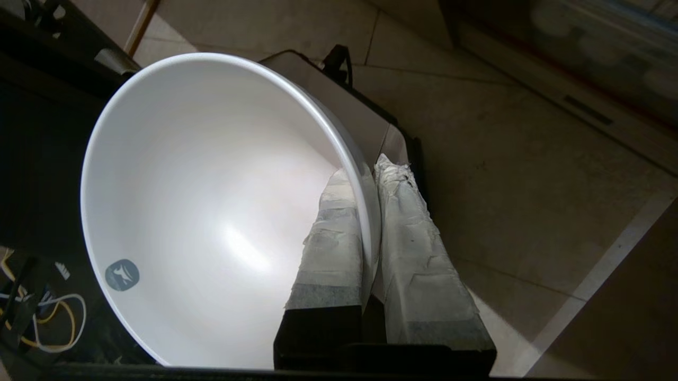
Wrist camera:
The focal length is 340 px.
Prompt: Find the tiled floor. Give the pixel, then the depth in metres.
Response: (529, 158), 0.593 metres

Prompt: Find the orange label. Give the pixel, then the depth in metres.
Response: not in this picture

